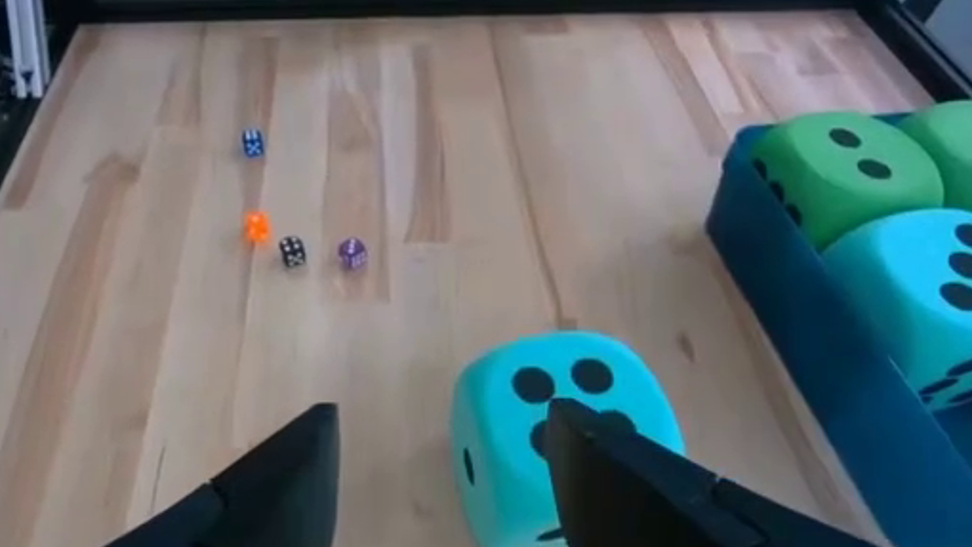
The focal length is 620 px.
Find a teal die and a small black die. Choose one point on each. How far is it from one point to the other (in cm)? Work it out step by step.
Teal die: pixel (919, 267), depth ≈ 28.9 cm
Small black die: pixel (292, 244), depth ≈ 39.1 cm
Offset across the image ≈ 31.3 cm
Depth offset = 39.1 − 28.9 = 10.2 cm
Total distance = √(offset across the image² + depth offset²) = √(31.3² + 10.2²) = 32.9 cm
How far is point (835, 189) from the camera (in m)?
0.325
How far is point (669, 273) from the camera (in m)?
0.394
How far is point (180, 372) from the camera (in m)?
0.350
